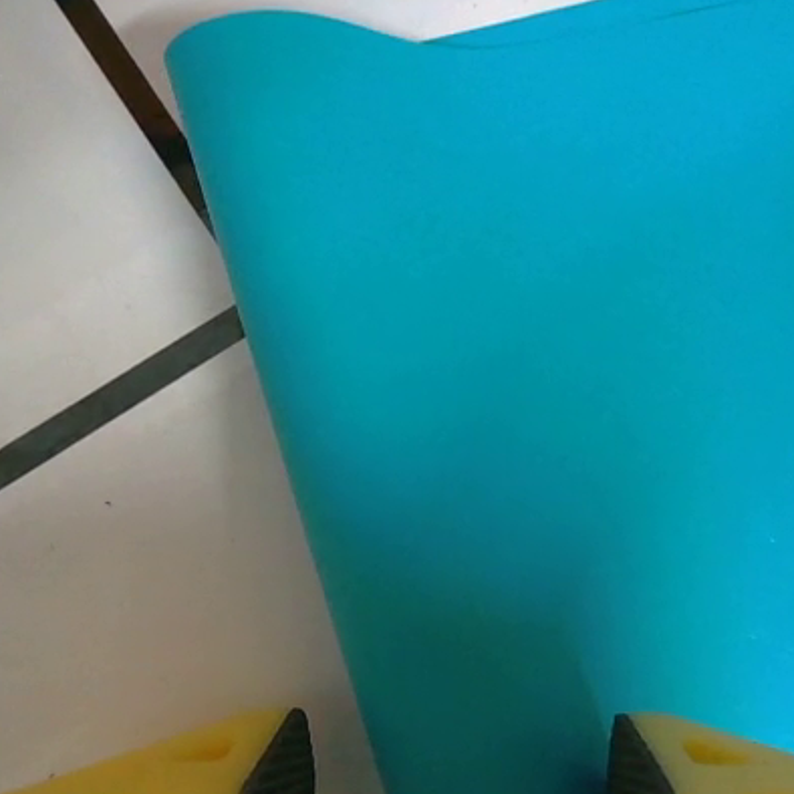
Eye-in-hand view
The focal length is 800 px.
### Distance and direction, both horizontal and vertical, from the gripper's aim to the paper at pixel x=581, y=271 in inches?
right by 0.6, up by 1.9

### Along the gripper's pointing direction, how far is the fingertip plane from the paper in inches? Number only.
1.3

